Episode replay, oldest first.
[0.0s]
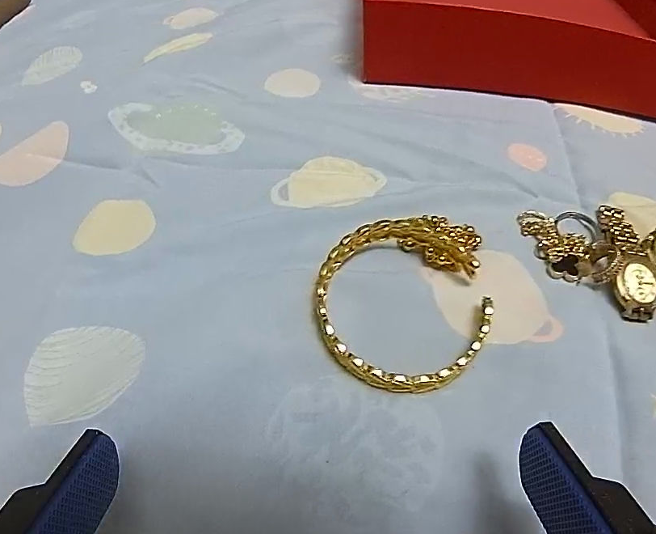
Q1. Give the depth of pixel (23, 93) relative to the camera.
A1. 0.273 metres

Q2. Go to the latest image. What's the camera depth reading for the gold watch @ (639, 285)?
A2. 0.160 metres

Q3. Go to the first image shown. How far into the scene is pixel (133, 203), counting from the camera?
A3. 0.197 metres

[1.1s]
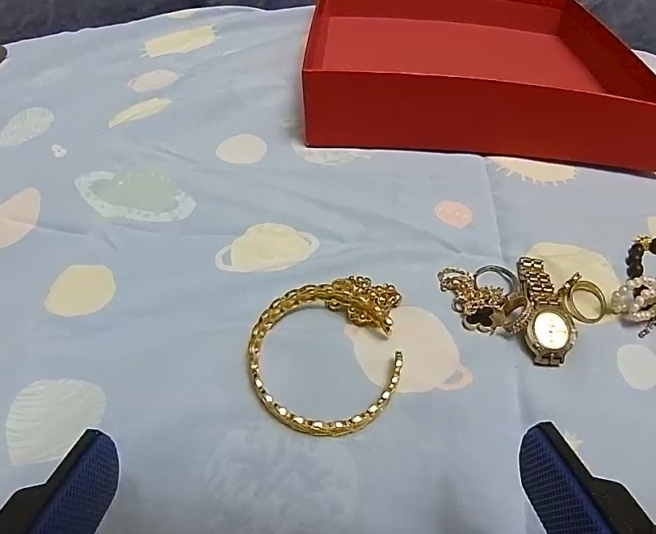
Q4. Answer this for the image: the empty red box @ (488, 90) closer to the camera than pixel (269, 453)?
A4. No

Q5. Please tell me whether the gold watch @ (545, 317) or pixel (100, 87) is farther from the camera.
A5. Pixel (100, 87)

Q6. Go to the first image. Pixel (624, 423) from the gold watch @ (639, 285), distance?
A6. 0.054 metres

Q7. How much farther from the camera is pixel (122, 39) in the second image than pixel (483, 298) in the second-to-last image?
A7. 0.267 metres

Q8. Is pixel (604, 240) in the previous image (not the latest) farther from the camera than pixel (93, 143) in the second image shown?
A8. No

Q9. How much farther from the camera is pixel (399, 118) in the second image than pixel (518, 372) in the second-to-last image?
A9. 0.122 metres

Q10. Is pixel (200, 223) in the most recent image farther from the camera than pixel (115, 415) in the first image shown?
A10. Yes

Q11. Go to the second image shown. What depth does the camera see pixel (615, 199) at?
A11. 0.262 metres

